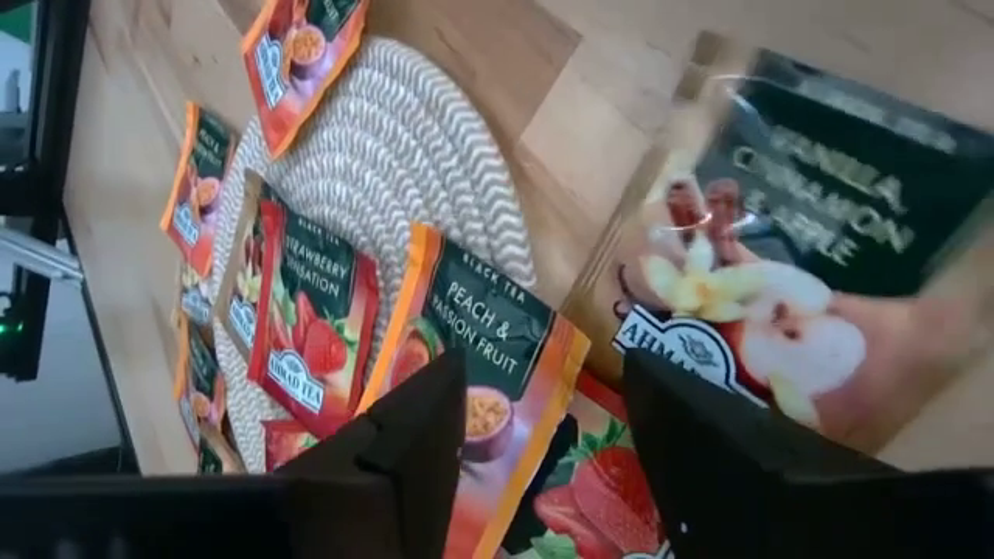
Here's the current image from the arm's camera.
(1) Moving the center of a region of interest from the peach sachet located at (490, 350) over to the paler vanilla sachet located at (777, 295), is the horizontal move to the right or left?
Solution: right
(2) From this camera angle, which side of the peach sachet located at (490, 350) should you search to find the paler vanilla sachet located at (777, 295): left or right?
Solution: right
